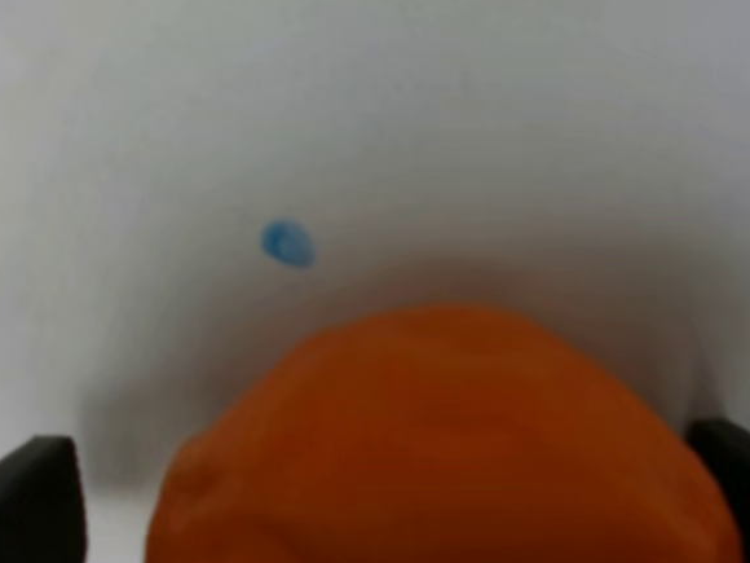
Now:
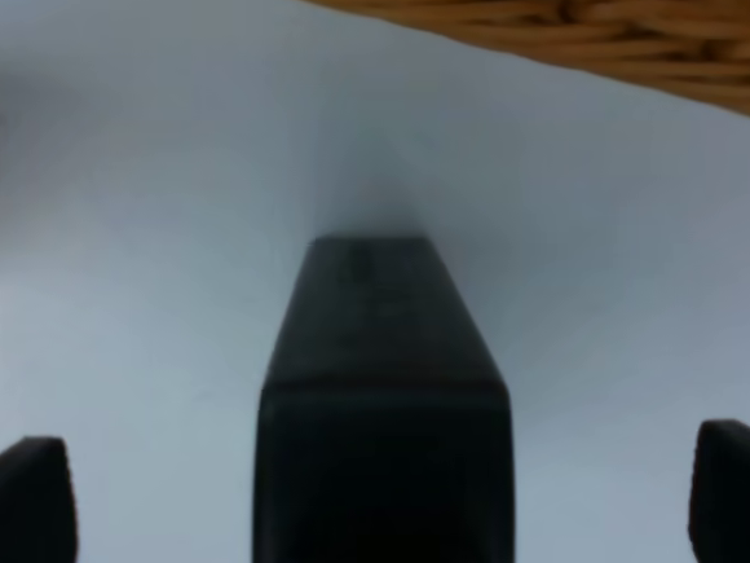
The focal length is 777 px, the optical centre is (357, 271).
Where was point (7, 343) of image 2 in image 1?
out of view
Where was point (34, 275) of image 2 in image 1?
out of view
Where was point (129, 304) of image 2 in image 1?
out of view
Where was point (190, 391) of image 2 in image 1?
out of view
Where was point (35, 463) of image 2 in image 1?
on the gripper
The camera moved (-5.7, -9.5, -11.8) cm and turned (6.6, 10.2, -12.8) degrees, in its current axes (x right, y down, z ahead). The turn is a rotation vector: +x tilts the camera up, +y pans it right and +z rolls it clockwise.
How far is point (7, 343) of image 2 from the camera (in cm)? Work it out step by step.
In image 1: out of view, so can't triangulate
Depth by eye: about 20.7 cm
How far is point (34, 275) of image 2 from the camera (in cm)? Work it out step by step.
In image 1: out of view, so can't triangulate
Depth by eye: about 20.3 cm
